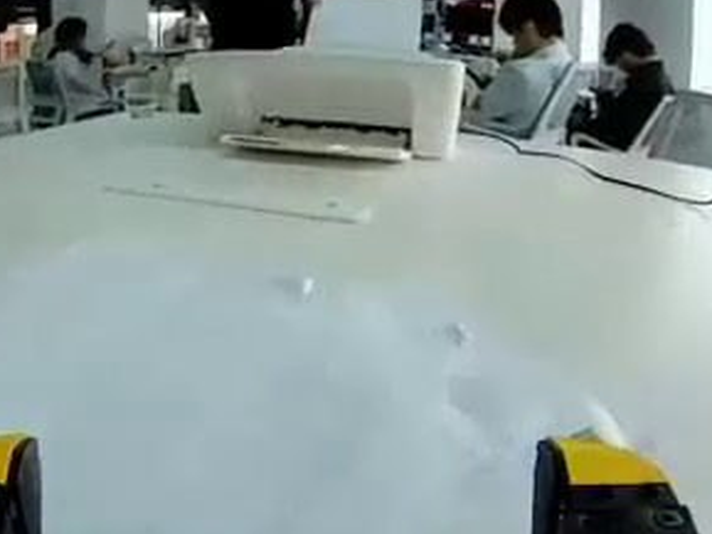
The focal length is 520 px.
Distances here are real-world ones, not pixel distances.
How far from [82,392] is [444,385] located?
0.565 ft

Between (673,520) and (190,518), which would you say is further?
(190,518)

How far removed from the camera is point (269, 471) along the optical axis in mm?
187

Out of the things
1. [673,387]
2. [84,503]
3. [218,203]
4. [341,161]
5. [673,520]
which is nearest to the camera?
[673,520]

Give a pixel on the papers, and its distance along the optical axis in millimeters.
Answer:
[210,476], 180 millimeters

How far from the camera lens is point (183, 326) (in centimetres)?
28.0

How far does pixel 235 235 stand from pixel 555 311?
25.7 cm

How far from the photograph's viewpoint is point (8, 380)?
209 millimetres

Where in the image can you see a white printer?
[321, 102]

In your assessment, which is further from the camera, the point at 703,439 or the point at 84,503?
the point at 703,439

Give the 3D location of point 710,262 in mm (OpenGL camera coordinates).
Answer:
(343, -6, -414)

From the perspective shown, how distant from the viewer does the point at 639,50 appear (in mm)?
2059

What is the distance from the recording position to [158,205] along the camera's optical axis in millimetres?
483

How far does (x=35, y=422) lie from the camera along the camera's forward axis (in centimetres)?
18.8

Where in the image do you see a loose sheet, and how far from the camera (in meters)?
(161, 414), 0.208 meters

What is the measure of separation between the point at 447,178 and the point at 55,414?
20.97 inches

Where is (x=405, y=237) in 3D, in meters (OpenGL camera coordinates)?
(0.042, 0.025, -0.439)

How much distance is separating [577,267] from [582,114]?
2277 millimetres

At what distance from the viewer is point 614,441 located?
0.205 meters

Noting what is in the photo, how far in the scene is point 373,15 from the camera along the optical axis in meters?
0.929
